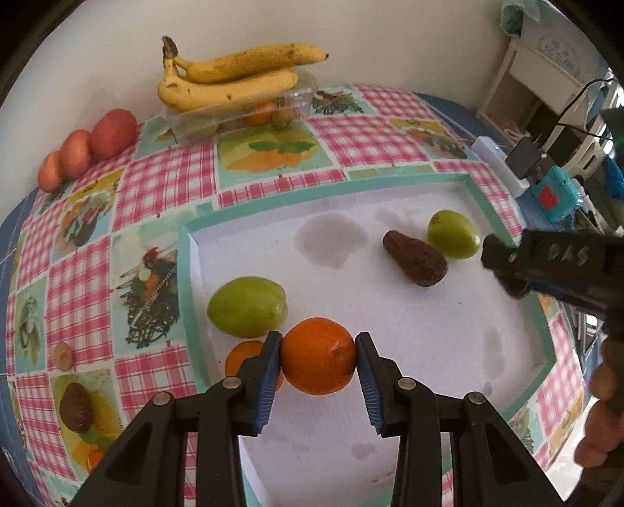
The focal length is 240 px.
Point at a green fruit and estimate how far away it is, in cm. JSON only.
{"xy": [247, 307], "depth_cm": 13.3}
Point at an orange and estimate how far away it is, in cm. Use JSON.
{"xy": [318, 357], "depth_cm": 9.8}
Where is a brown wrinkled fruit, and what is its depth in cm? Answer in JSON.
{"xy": [415, 258], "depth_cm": 16.7}
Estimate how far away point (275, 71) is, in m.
0.212
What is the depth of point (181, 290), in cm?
13.7
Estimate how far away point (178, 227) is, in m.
0.187
